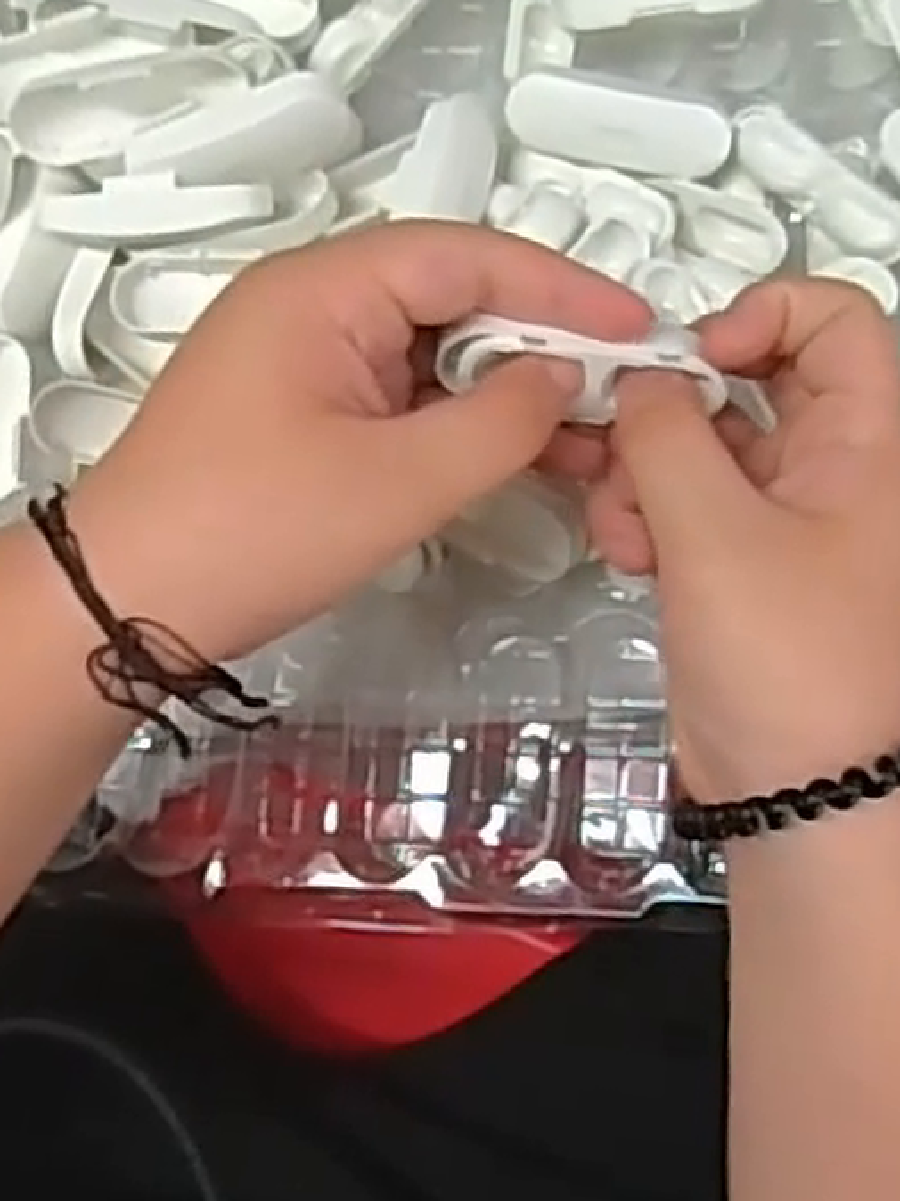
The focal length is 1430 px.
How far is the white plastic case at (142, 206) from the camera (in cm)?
40.3
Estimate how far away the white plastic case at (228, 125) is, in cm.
40.4
